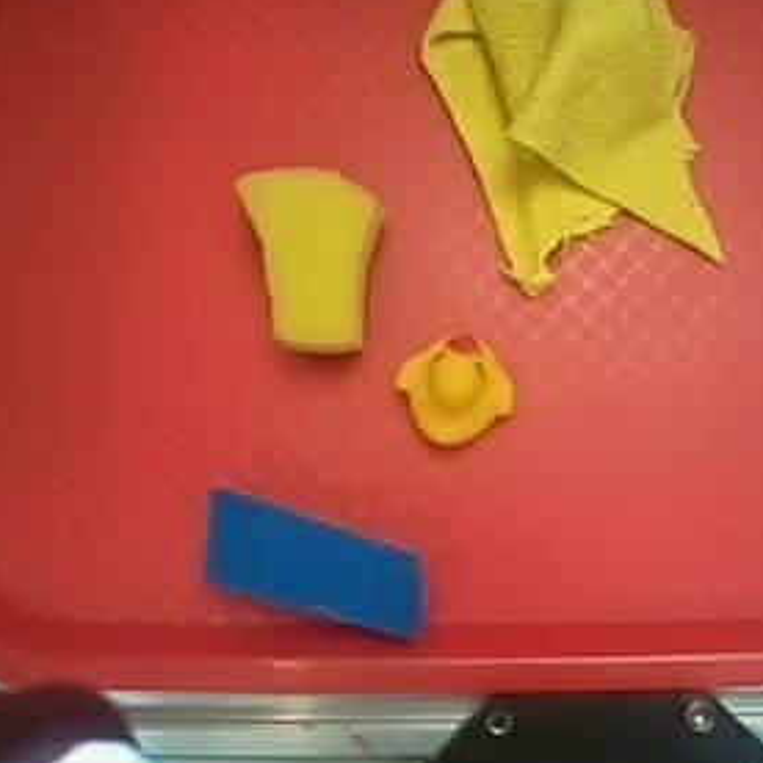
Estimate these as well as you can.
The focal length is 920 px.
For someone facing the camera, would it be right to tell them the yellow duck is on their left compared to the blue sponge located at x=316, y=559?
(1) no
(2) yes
(2)

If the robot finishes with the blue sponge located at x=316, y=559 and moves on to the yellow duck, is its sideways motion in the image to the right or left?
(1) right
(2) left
(1)

